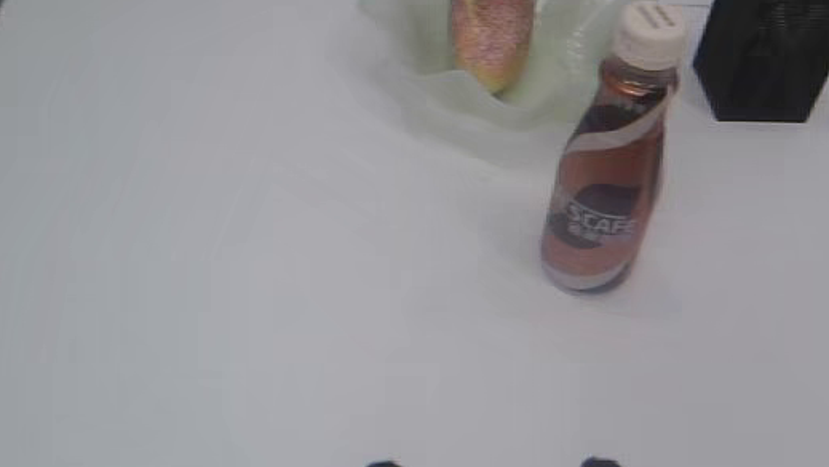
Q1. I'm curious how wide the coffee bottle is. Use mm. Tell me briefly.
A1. 47 mm or so.

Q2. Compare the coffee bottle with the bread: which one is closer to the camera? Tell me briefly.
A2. The coffee bottle is closer to the camera.

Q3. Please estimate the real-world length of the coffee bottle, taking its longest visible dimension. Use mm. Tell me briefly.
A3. Best guess, 163 mm.

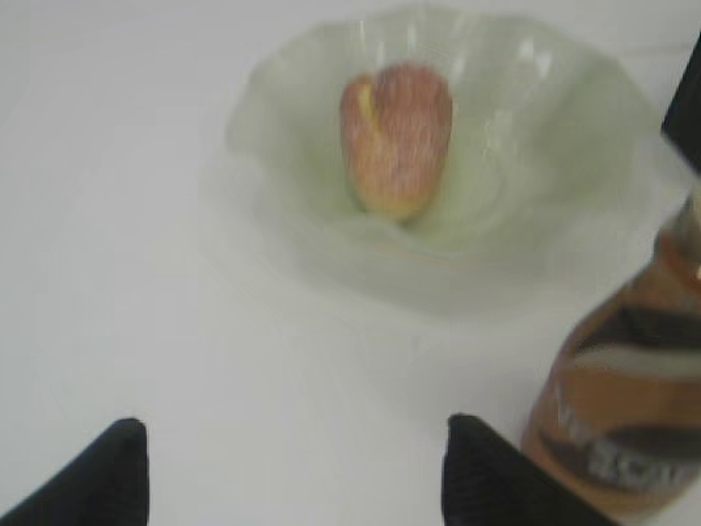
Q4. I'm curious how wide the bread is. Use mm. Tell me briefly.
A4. 58 mm or so.

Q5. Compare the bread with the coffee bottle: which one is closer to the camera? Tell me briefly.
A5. The coffee bottle is closer to the camera.

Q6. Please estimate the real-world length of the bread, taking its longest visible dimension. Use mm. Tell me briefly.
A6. Best guess, 86 mm.

